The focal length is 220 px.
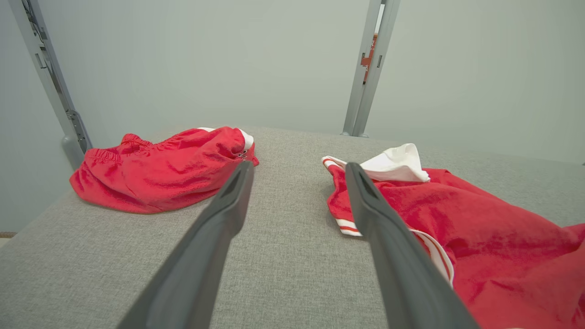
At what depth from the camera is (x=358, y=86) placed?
71.2 cm

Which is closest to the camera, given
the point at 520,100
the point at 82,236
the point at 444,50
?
the point at 82,236

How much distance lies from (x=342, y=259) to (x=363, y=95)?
621 millimetres

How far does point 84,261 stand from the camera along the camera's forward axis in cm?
19.7

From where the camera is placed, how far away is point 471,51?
64.0 cm

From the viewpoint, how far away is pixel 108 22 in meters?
0.630

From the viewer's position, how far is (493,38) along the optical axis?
61.9cm

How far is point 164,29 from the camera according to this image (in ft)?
2.100

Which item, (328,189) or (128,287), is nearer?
(128,287)

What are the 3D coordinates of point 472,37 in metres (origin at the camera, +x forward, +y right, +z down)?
(0.623, 0.518, -0.349)

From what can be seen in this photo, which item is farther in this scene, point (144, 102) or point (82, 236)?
point (144, 102)

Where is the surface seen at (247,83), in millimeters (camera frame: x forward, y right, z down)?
(715, -146, -240)

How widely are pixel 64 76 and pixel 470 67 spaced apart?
131.7 centimetres

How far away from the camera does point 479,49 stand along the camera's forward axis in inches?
25.02

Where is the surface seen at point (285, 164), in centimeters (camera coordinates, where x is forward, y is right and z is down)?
(34.1, -1.1, 1.0)

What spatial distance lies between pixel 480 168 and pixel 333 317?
0.382 metres

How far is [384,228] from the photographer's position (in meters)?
0.071

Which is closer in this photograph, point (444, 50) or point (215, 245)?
point (215, 245)

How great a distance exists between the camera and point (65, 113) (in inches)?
23.01

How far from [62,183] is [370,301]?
2.634 ft

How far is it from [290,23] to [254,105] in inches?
10.59

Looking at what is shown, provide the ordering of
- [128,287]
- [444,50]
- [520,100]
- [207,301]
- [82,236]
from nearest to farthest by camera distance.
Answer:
[207,301] < [128,287] < [82,236] < [444,50] < [520,100]

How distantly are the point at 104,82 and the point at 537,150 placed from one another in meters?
1.563
